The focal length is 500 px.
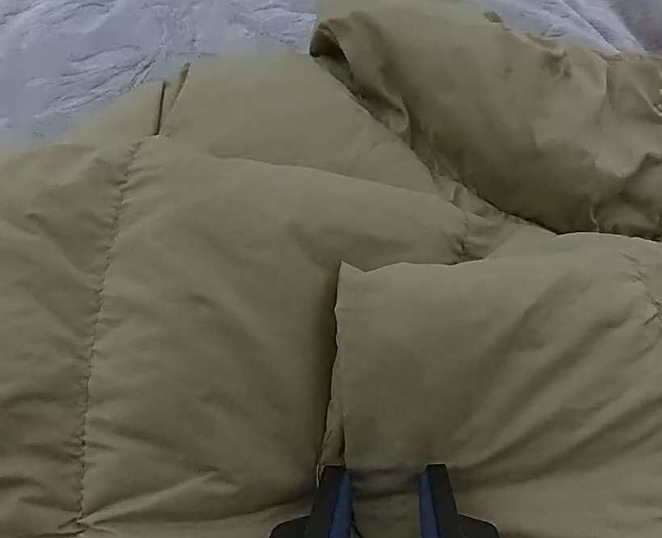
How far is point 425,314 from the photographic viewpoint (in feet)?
0.360

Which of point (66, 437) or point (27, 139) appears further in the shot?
point (27, 139)

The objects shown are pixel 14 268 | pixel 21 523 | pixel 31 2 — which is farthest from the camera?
pixel 31 2

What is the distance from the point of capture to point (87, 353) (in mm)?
100

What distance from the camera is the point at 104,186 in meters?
0.119

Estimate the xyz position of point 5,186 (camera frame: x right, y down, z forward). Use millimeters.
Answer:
(-87, -25, 112)

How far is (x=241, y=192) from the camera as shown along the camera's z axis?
12.5cm

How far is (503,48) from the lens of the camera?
0.161m

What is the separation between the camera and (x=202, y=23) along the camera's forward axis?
9.60 inches

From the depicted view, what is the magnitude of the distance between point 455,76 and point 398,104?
2.2 centimetres

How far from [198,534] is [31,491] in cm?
3.9

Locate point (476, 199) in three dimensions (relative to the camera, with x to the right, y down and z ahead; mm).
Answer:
(50, -25, 167)

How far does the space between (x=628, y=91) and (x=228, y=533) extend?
212mm

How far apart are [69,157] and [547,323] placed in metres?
0.131

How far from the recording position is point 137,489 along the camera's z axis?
91 mm

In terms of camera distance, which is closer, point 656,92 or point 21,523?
point 21,523

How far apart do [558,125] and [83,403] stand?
0.166 m

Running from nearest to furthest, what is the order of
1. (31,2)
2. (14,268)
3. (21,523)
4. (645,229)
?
(21,523), (14,268), (645,229), (31,2)

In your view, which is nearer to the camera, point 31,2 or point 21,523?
point 21,523

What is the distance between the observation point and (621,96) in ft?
0.557

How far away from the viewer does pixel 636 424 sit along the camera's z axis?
9.8 centimetres

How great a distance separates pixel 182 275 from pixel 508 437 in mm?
82

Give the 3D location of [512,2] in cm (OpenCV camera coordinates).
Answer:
(11.8, -19.1, 29.6)
